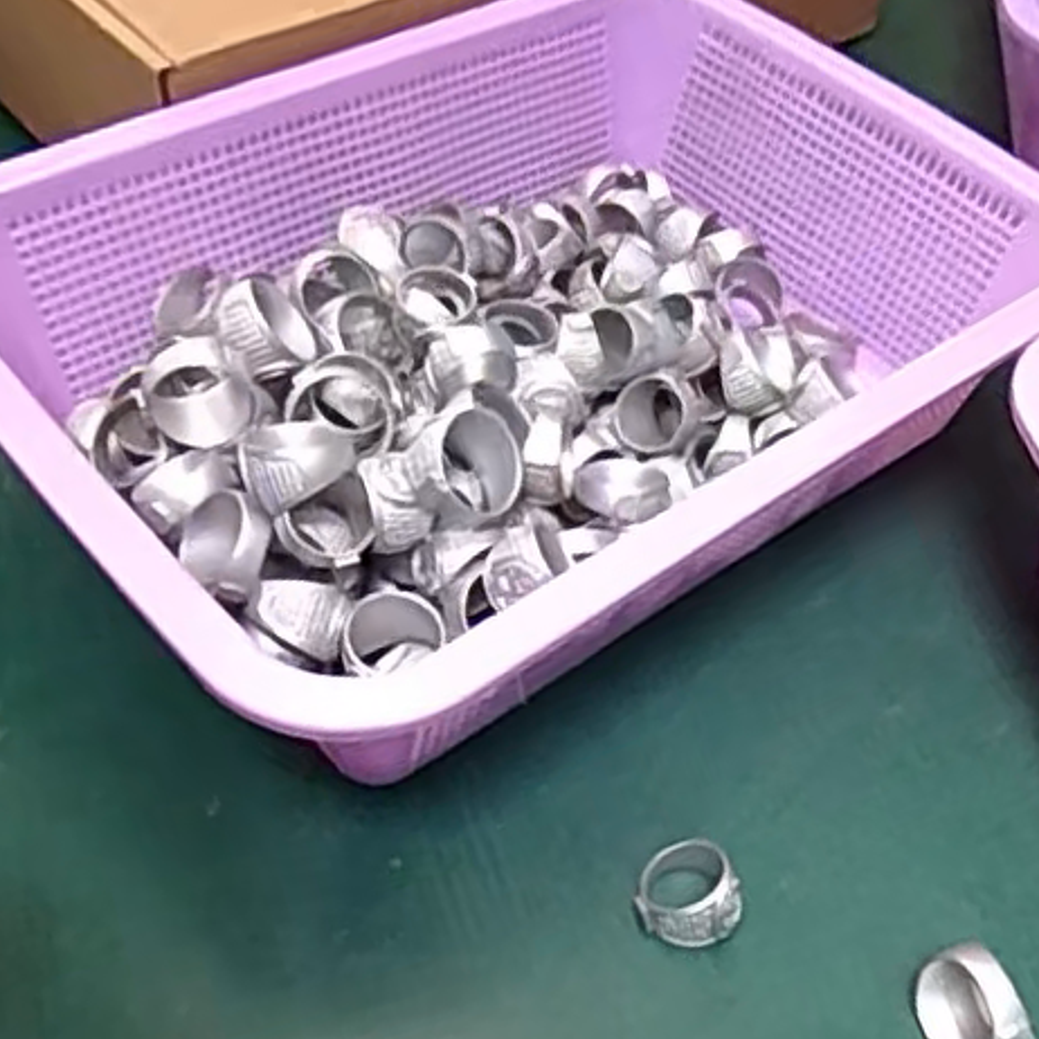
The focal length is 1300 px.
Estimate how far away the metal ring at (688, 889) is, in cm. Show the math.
Edge pixels: (690, 838), (689, 952)
True span ≈ 2.8 cm
Apparent span = √((690 − 689)² + (952 − 838)²) = 114 px
Depth = focal length × true span / apparent span = 1300 × 2.8 / 114 = 31.9 cm
